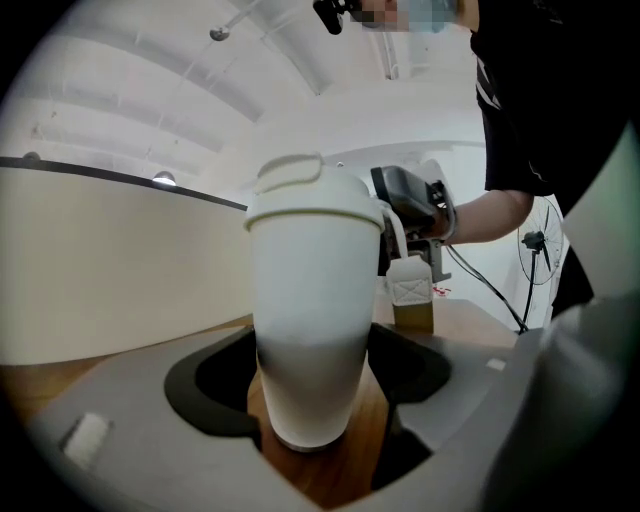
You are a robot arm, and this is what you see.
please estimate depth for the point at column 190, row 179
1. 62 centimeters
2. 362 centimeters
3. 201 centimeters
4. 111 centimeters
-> 2
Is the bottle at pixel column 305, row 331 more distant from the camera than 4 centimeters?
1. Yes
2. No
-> 1
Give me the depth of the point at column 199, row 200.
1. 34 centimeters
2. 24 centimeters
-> 2
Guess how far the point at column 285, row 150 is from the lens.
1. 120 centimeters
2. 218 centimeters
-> 2
